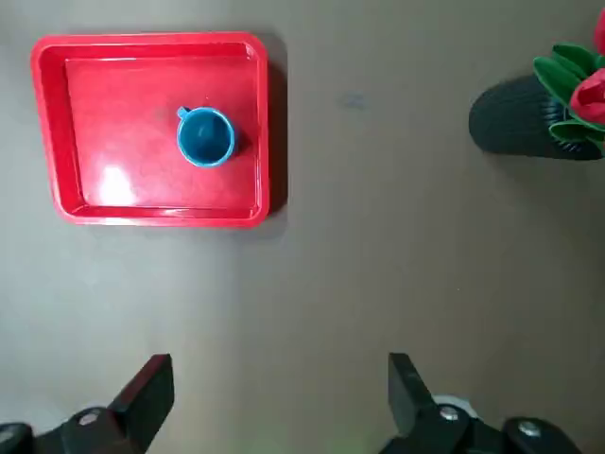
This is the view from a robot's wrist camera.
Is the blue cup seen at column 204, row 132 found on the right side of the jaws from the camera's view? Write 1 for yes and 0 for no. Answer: 0
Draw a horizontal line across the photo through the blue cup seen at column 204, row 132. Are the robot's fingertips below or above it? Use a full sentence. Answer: In the photo, the robot's fingertips are below the blue cup seen at column 204, row 132.
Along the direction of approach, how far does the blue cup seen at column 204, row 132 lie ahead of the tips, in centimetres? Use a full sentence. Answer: Looking down the gripper's axis, the fingertips are behind the blue cup seen at column 204, row 132 by 38.6 centimetres.
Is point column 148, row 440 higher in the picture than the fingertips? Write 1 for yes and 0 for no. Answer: 0.
